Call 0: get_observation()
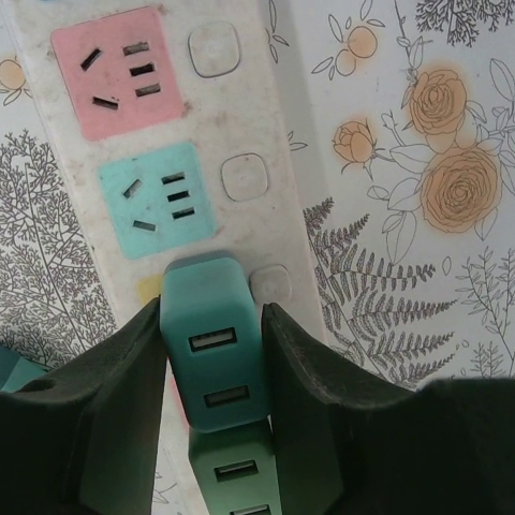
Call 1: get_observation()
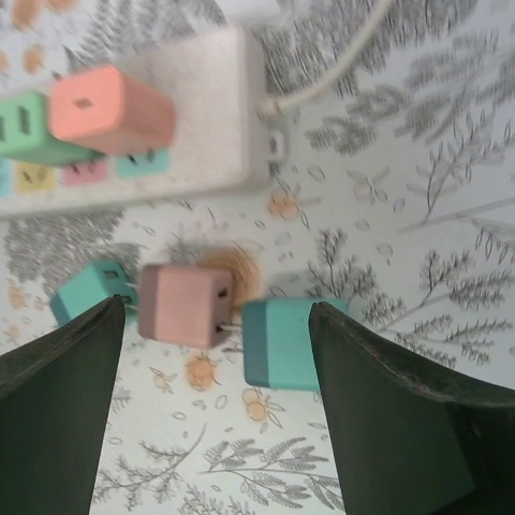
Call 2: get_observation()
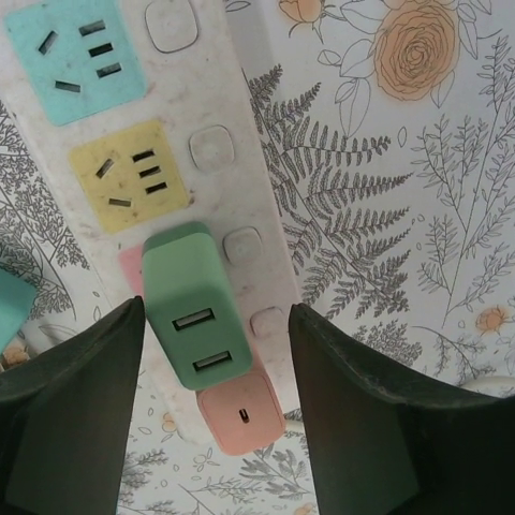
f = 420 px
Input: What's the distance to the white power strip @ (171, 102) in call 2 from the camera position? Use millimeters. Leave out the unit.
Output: 143
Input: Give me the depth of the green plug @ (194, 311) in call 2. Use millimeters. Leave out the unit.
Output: 125
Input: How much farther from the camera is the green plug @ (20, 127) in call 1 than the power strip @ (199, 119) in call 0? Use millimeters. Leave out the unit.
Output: 57
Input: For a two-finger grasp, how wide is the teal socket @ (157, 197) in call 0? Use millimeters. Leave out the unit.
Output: 34
